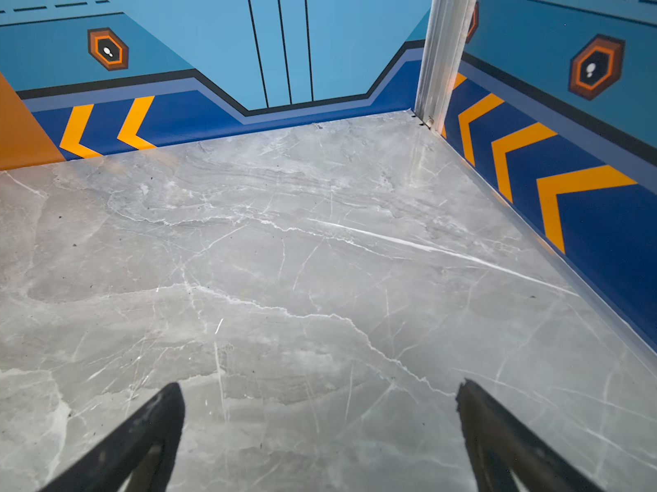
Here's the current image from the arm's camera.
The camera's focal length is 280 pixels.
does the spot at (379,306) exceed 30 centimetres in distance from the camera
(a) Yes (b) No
(b) No
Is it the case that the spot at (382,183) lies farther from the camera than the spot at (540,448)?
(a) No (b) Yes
(b) Yes
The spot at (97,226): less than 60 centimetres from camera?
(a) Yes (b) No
(a) Yes
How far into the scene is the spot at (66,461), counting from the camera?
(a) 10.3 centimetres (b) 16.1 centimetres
(b) 16.1 centimetres
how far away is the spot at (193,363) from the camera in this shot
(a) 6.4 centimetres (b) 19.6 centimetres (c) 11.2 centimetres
(b) 19.6 centimetres
